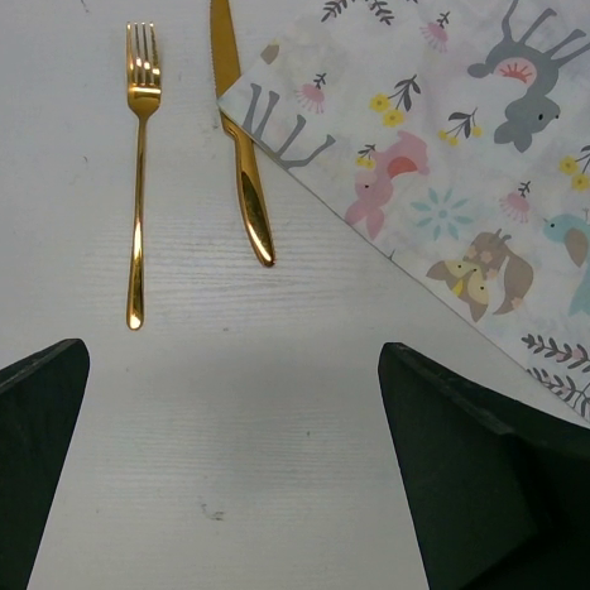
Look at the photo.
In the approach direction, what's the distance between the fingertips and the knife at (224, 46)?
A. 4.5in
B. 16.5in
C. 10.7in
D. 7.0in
C.

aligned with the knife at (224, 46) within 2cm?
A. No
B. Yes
A.

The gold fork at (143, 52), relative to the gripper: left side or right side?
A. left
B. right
A.

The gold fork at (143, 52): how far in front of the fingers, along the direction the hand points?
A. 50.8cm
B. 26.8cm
B.

